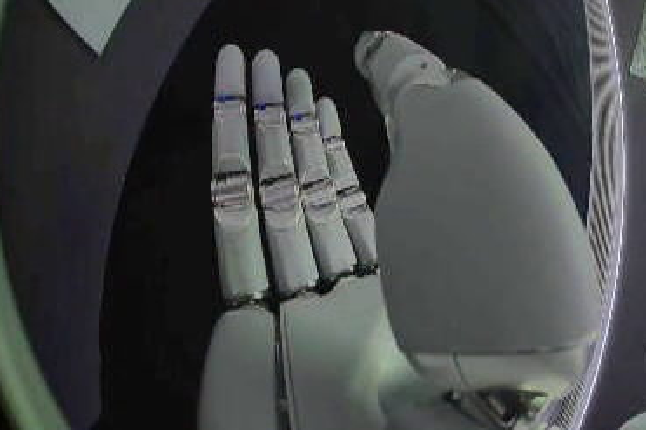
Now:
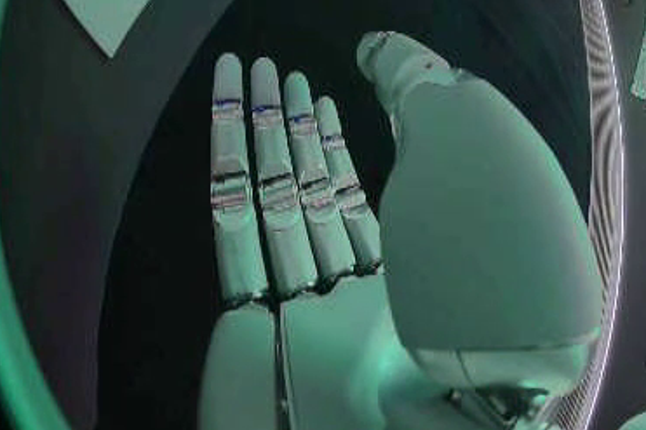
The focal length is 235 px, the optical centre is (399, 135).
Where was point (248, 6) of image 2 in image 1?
out of view
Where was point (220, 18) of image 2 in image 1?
[208, 7]
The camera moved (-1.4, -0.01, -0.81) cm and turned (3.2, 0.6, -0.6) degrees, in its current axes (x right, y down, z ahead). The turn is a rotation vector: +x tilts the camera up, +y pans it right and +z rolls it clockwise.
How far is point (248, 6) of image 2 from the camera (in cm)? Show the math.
In image 1: out of view, so can't triangulate
Depth: about 26.1 cm
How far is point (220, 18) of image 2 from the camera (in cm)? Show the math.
In image 1: (208, 7)
Lens distortion: too large to triangulate
Depth: about 23.7 cm
